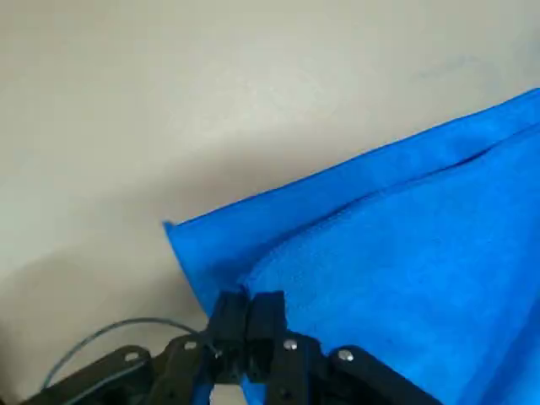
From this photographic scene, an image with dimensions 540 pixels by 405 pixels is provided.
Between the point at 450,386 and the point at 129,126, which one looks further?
the point at 450,386

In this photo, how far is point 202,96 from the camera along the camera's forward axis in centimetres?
20.5

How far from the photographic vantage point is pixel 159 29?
197 millimetres

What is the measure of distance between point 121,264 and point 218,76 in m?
0.14

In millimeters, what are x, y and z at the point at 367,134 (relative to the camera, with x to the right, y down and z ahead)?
(61, -46, 211)

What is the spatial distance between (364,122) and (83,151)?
7.15 inches

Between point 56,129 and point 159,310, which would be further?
point 159,310

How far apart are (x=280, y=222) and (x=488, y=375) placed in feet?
0.61

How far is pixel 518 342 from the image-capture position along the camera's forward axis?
23.1 centimetres

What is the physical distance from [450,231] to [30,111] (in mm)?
283

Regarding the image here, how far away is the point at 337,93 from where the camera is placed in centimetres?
20.6

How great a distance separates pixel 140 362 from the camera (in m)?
0.09

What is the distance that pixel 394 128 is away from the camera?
21.1 cm

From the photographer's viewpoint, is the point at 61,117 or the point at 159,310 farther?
the point at 159,310

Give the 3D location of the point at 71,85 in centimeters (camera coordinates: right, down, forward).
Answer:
(-12.5, -7.5, 20.1)

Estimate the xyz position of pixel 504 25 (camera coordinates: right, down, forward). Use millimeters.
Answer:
(145, -113, 202)

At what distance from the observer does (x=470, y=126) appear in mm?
208

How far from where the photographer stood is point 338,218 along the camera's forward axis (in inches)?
8.12

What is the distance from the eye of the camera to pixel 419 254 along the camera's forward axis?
21.8 centimetres

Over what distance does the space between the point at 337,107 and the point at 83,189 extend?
17.4 cm

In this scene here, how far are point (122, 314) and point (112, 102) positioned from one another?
14.4 centimetres
